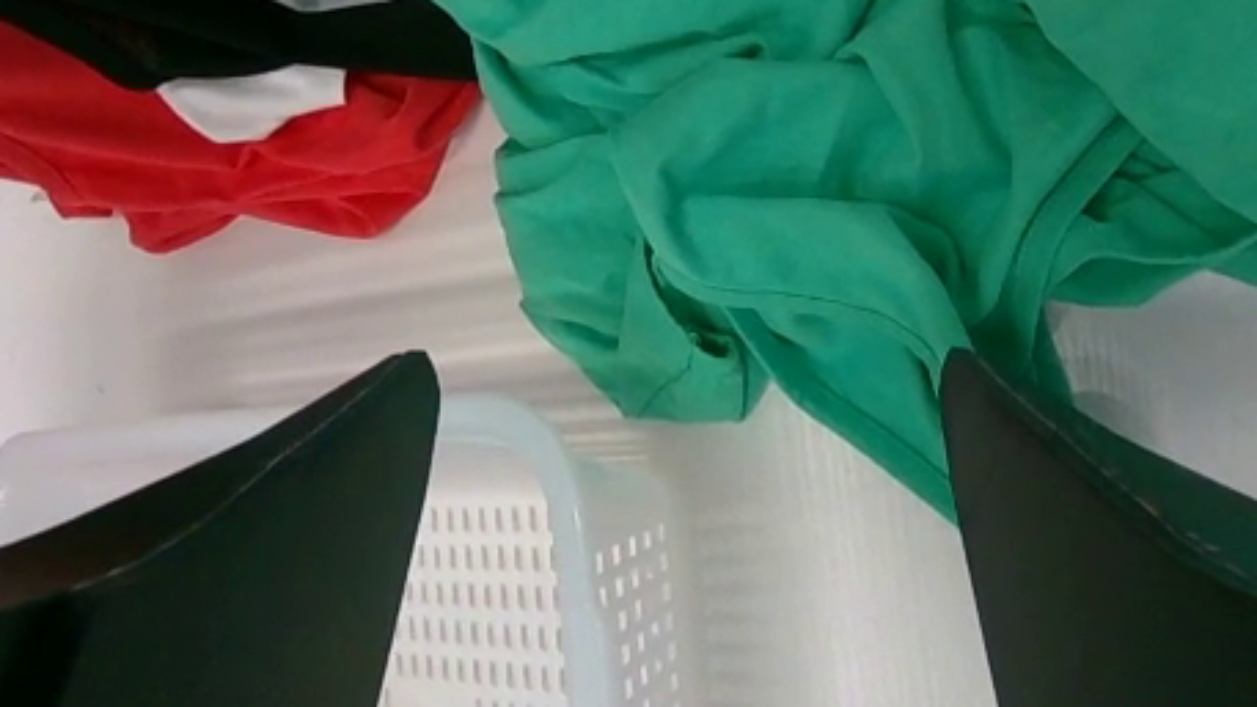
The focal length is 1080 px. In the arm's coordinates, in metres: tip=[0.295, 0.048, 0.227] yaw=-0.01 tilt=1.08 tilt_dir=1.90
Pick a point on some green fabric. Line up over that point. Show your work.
Green fabric: pixel (900, 17)
Spot straight below the gripper: (1066, 367)
Offset right in the image ≈ -0.030 m
Offset up in the image ≈ 0.102 m
Image right, in the arm's axes = (cos(yaw), sin(yaw)) = (cos(-0.01), sin(-0.01)) = (1.000, -0.010)
Image up, in the arm's axes = (-sin(yaw), cos(yaw)) = (0.010, 1.000)
Move = offset right · image right + offset up · image up = -0.030 · (1.000, -0.010) + 0.102 · (0.010, 1.000) = (-0.029, 0.102) m
Goal = tip + move = (0.295, 0.048) + (-0.029, 0.102) = (0.266, 0.150) m
Length of the move = √((-0.029)² + 0.102²) = 0.106 m
Lined up before the move (within 0.02 m)? 0.106 ≥ 0.02, so no
